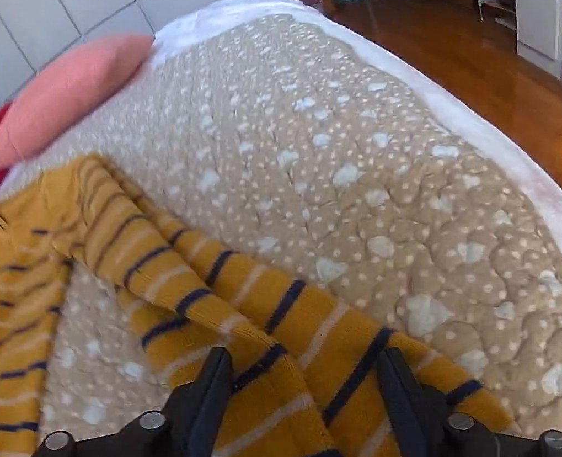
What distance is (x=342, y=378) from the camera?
104 millimetres

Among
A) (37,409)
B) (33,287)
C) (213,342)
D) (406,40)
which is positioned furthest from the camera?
(406,40)

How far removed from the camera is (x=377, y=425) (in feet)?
0.30

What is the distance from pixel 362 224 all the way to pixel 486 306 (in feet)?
0.22

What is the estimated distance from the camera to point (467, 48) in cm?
130.2

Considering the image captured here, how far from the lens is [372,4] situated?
224.5 centimetres

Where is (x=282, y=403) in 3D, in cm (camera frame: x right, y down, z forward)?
(0.0, 5.6, 10.0)

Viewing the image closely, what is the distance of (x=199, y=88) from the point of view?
14.51 inches

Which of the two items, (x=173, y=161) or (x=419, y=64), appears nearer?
(x=173, y=161)

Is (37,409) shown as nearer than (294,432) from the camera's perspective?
No

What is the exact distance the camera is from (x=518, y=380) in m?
0.08

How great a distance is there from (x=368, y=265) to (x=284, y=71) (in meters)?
0.24

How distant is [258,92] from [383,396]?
0.27 metres

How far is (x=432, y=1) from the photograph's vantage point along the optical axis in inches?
78.44

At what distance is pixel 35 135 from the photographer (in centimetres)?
55.7

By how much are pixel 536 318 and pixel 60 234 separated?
0.33 m

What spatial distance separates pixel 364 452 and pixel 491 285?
78mm

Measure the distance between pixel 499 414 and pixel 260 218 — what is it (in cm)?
14.4

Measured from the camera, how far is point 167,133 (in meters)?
0.32

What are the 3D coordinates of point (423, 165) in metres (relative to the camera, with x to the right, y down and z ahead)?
(0.073, -0.034, 0.164)

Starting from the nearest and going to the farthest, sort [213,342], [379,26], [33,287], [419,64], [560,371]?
[560,371]
[213,342]
[33,287]
[419,64]
[379,26]

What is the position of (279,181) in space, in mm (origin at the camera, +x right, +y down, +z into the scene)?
(-1, -27, 196)

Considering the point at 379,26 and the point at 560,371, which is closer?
the point at 560,371
